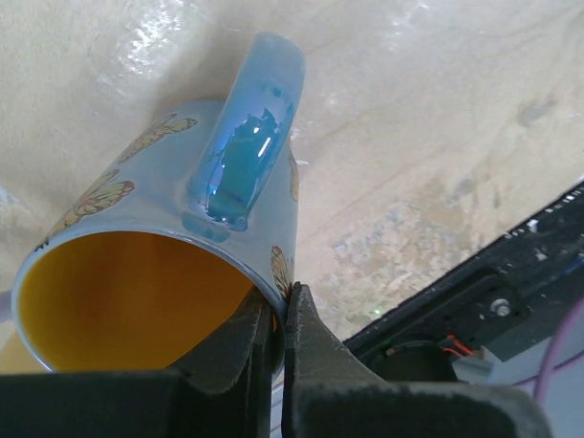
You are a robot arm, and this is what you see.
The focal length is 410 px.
The blue mug seen at (143, 194) is at a depth of 0.119 m.
The spot at pixel (339, 243) is at a depth of 0.273 m.
From where the picture was taken, the spot at pixel (420, 55) is about 0.206 m away.
